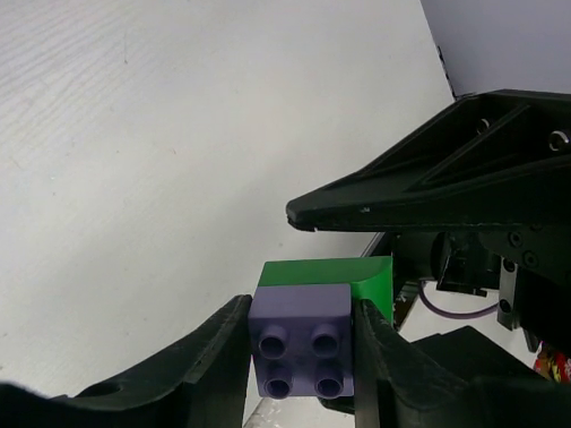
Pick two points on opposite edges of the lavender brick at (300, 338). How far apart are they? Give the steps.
Real span ≈ 3.5 cm
Opposite edges: (299, 285), (302, 395)
Span in the image = √((302 − 299)² + (395 − 285)²) = 110 px
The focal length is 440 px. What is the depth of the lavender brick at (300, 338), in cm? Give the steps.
Depth = focal length × real span ÷ span in the image = 440 × 3.5 ÷ 110 = 14.0 cm
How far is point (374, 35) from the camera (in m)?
0.491
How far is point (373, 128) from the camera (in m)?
0.502
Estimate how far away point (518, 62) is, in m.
0.592
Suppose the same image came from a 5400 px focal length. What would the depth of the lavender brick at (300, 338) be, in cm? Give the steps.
Depth = focal length × real span ÷ span in the image = 5400 × 3.5 ÷ 110 = 171.8 cm
